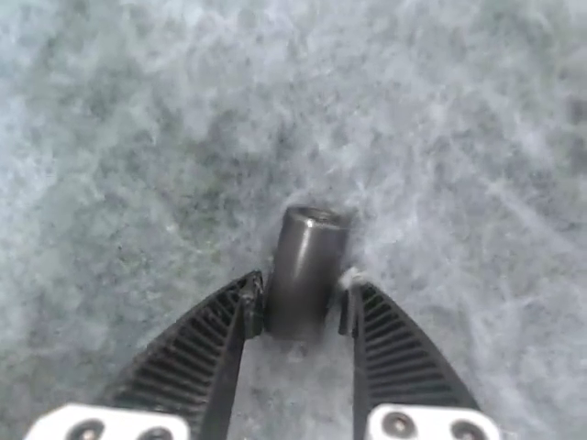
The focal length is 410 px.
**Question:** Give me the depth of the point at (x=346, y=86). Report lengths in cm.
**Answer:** 11.6cm

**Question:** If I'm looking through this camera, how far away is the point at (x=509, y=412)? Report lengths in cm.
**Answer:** 13.3cm

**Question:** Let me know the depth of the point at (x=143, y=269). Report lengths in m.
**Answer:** 0.127m

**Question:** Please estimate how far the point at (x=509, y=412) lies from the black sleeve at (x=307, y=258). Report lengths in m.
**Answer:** 0.084m

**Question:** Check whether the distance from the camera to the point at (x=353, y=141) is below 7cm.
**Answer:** no

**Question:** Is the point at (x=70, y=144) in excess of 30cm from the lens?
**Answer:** no

